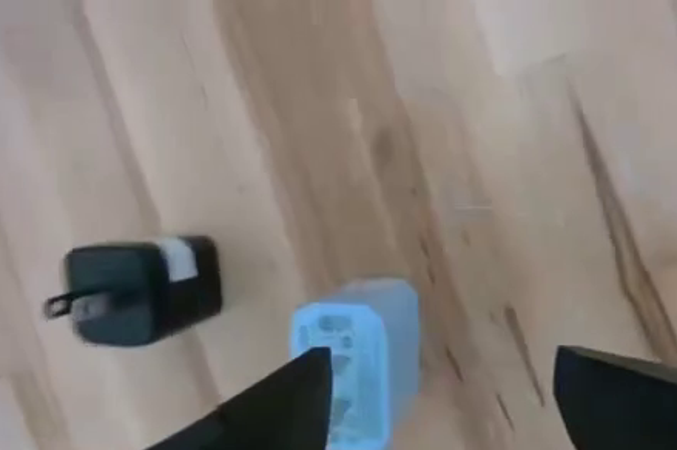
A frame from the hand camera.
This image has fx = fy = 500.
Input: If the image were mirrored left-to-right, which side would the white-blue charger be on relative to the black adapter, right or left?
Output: Left
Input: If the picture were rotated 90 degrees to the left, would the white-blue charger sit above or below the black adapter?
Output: Above
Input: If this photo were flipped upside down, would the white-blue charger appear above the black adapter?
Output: Yes
